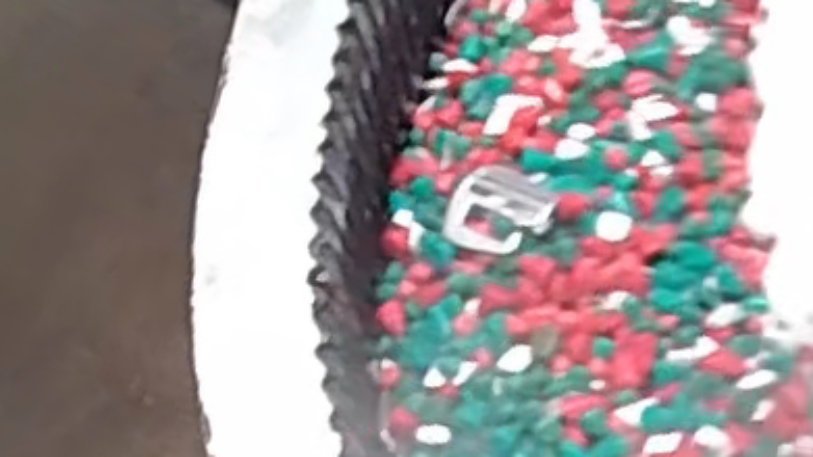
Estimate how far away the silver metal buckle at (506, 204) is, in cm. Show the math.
Edge pixels: (445, 209), (554, 209)
Physical size ≈ 5.2 cm
Size in pixels = 554 − 445 = 109 px
Focal length ≈ 1290 px
Distance = focal length × physical size / size in pixels = 1290 × 5.2 / 109 = 61.5 cm
